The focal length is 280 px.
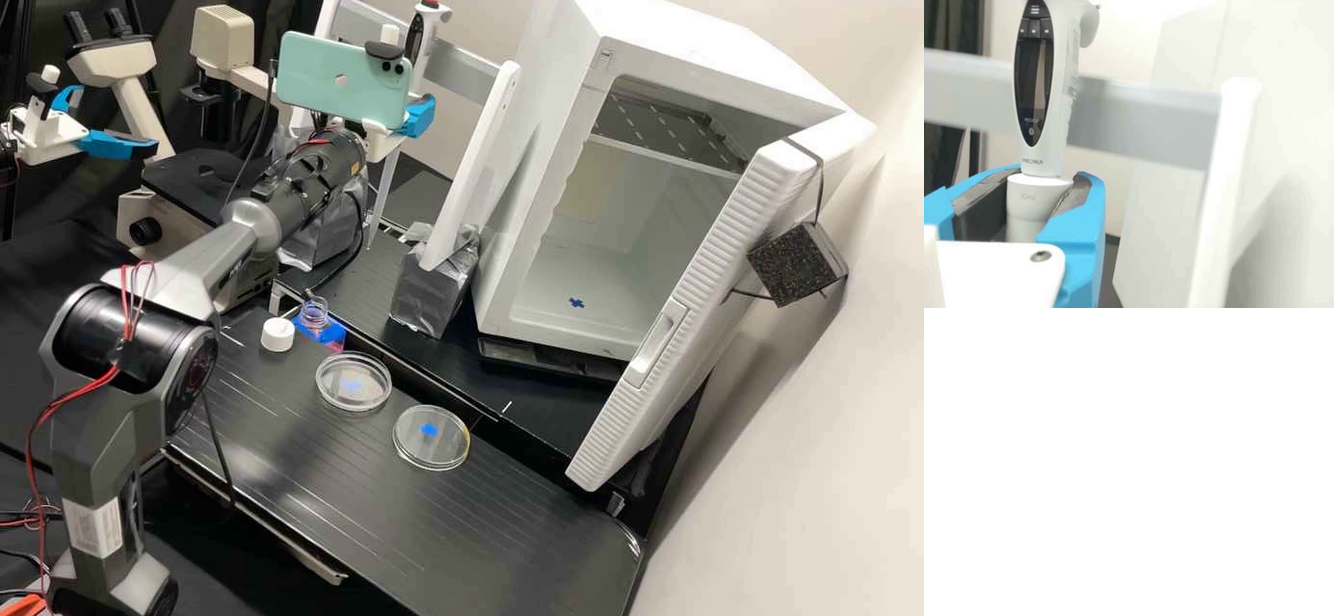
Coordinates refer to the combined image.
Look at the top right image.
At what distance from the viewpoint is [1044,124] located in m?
0.114

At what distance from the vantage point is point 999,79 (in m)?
0.192

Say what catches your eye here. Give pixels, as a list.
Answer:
- pipette [1063,89]

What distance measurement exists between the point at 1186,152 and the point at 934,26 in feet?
3.451

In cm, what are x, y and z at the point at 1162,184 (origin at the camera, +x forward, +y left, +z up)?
(37.1, -4.0, -4.1)

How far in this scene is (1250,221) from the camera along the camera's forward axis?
0.239 m

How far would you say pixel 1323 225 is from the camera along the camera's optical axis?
0.607ft

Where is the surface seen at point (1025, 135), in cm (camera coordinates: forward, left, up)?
(11.6, 4.4, 0.8)

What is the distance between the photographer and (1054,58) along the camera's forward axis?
109mm

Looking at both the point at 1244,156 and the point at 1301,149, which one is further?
the point at 1301,149

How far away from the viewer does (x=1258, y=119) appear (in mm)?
237

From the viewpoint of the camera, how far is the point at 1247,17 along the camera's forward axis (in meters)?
0.253

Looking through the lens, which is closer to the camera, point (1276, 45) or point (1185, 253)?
point (1276, 45)

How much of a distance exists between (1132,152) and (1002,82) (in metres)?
0.101

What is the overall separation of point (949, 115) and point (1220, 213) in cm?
19.7

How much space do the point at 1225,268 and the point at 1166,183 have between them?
19.9 cm

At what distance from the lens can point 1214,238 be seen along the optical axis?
0.166m

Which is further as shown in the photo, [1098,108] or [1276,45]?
[1276,45]
